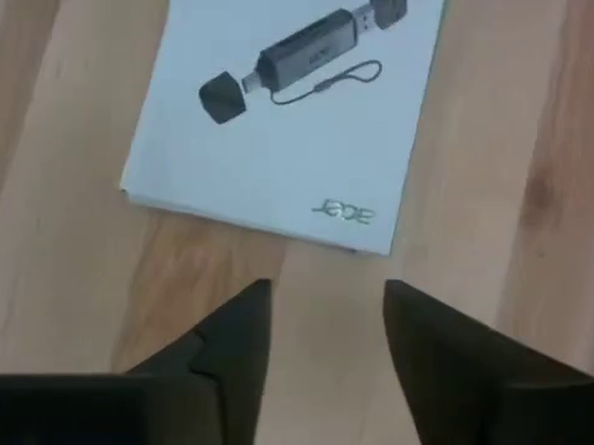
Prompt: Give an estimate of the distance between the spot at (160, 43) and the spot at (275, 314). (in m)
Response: 0.096 meters.

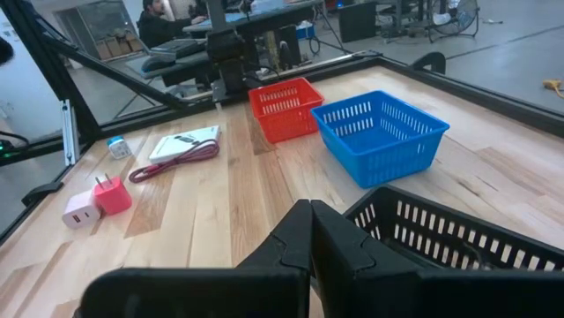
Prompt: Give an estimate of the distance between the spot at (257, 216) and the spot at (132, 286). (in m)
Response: 0.303 meters.

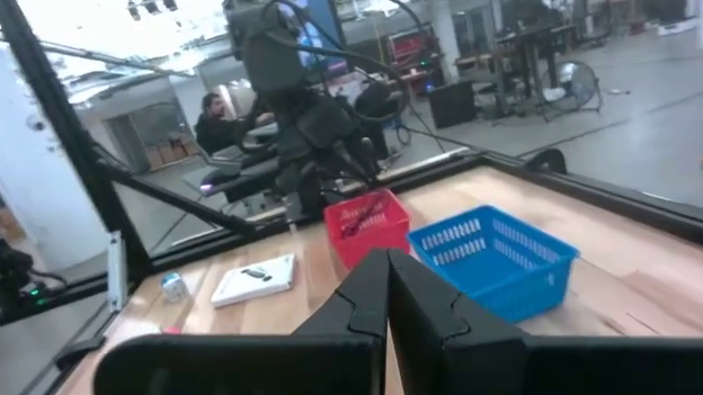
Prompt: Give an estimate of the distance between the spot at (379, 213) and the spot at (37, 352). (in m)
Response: 0.569 meters.

